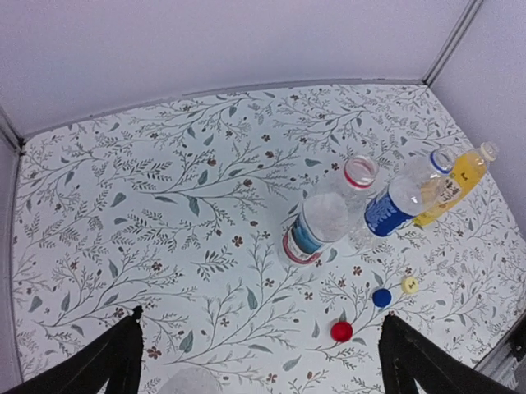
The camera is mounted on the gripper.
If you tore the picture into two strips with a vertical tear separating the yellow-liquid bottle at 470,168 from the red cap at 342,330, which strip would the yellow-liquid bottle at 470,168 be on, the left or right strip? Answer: Right.
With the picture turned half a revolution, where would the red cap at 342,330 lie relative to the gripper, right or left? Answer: Left.
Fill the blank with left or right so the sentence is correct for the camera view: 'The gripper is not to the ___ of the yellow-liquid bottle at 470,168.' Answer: Right.
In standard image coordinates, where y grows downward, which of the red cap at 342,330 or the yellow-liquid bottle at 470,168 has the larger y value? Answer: The red cap.
